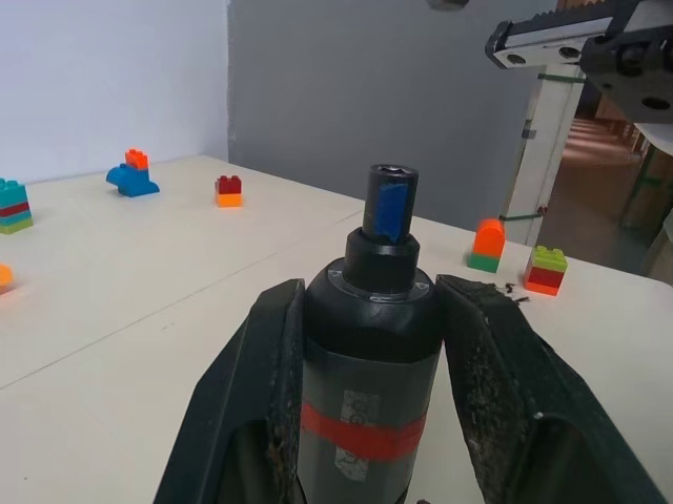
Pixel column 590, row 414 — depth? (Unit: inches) Approx. 2.5 inches.
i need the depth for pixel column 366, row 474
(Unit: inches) Approx. 4.0 inches.
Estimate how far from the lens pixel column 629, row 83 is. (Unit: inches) Approx. 4.2 inches.
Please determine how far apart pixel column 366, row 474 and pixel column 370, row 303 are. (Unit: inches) Approx. 1.8 inches.
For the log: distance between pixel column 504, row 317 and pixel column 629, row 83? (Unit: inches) Approx. 3.1 inches.
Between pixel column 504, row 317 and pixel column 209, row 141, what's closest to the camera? Pixel column 504, row 317.
